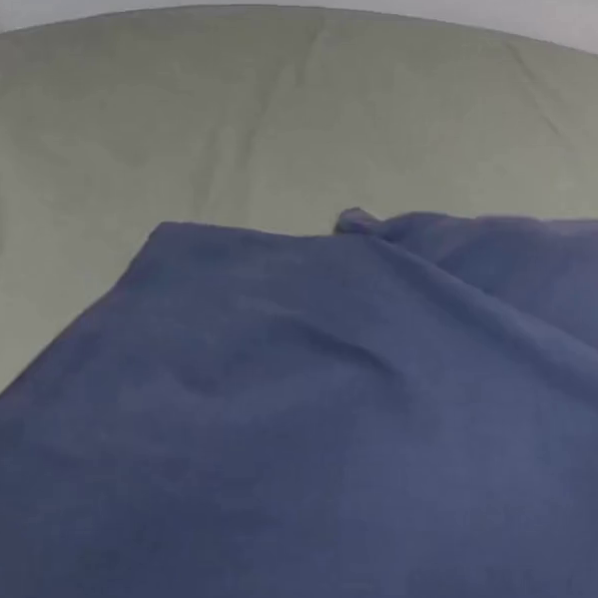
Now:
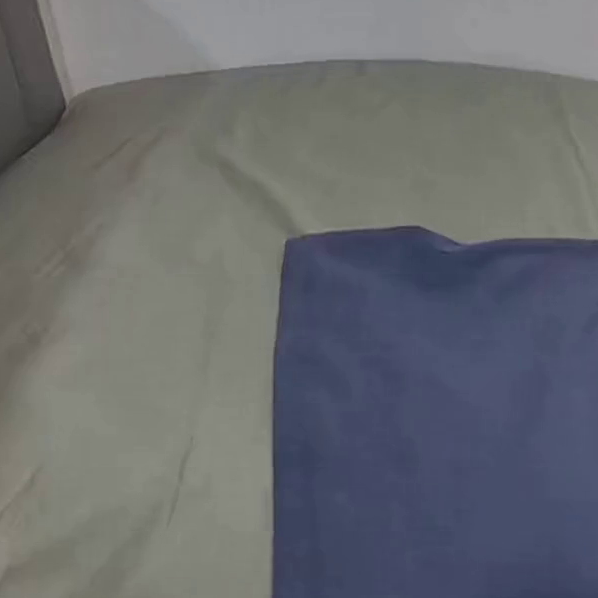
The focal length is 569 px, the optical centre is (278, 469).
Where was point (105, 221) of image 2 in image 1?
out of view
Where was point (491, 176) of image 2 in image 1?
[194, 89]
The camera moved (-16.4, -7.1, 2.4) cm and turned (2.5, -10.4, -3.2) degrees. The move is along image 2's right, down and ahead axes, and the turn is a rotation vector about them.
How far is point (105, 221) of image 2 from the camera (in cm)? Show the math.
Same point in image 1: out of view, so can't triangulate
Estimated depth ~ 44.4 cm
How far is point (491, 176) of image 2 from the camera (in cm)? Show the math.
Same point in image 1: (194, 89)
Lens distortion: too large to triangulate
Estimated depth ~ 44.2 cm
